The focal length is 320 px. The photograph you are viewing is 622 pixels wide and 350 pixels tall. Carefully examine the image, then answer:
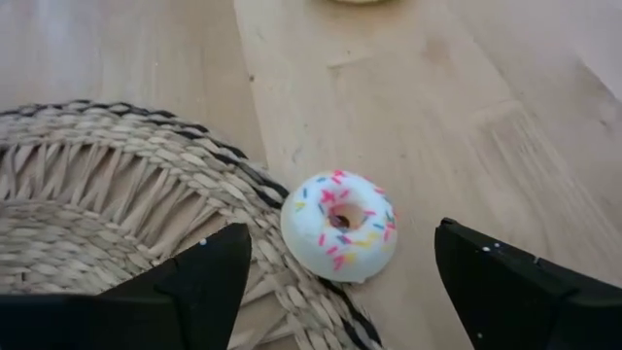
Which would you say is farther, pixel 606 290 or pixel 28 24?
pixel 28 24

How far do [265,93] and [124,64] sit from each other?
0.10 metres

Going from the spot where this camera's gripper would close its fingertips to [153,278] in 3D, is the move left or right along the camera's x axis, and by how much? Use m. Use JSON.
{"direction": "left", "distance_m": 0.043}

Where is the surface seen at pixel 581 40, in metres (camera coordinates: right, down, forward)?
(0.159, -0.082, 0.186)

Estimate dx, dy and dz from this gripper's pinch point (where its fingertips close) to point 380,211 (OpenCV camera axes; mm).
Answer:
(16, -5, 17)

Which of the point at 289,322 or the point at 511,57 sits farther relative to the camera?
the point at 511,57

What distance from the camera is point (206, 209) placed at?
149 millimetres

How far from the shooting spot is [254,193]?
0.494 ft

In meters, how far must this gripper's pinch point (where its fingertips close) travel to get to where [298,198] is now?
0.03

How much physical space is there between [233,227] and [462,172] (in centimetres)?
11.3

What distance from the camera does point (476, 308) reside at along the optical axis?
8.3cm

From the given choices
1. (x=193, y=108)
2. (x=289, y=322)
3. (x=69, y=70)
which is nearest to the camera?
(x=289, y=322)

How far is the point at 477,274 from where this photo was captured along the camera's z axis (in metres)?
0.08

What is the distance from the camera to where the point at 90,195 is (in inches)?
6.19

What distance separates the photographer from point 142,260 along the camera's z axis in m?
0.14

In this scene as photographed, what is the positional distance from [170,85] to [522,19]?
0.737 ft

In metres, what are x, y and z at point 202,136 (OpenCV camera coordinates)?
(-0.059, -0.022, 0.168)

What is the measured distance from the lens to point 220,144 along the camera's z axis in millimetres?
165

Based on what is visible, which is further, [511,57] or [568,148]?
[511,57]

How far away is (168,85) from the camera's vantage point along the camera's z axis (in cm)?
19.5

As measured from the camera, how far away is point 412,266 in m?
0.13

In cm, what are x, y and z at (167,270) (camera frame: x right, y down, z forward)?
(-3.1, 2.0, 6.7)

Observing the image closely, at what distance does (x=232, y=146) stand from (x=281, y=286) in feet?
0.26

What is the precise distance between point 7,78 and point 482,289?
11.61 inches

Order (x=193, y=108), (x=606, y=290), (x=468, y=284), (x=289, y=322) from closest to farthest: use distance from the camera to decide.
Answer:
1. (x=606, y=290)
2. (x=468, y=284)
3. (x=289, y=322)
4. (x=193, y=108)

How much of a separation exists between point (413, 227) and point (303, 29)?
0.15 m

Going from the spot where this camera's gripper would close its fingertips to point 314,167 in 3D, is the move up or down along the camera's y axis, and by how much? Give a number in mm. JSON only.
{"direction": "up", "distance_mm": 24}
